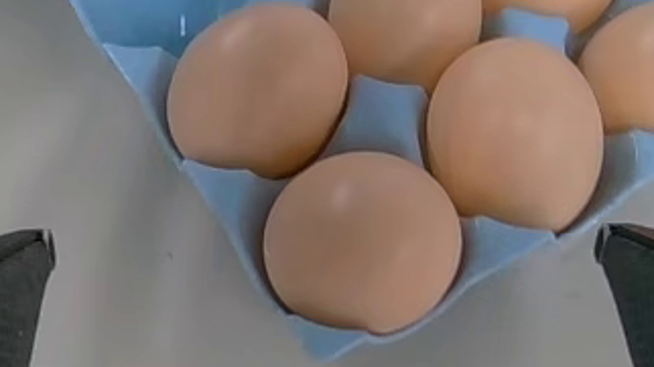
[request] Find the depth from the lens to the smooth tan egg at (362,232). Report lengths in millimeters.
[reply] It's roughly 109 millimeters from the lens.
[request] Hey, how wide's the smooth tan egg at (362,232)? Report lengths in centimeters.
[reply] 2.7 centimeters or so.
